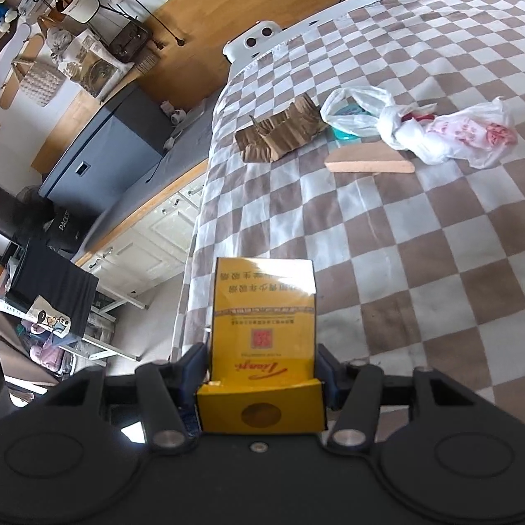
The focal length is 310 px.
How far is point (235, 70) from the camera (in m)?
0.663
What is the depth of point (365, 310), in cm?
20.5
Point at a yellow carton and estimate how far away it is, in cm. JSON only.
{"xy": [262, 387], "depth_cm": 11.1}
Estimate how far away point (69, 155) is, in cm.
118.6
